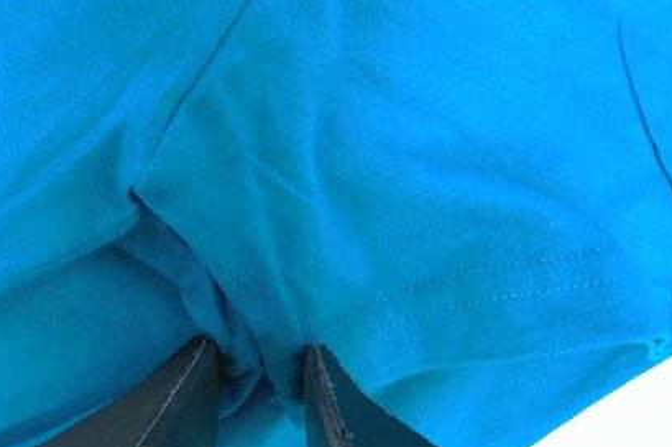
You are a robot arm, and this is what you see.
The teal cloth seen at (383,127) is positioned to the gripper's right.
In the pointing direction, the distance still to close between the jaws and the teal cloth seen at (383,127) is 4.3 cm.
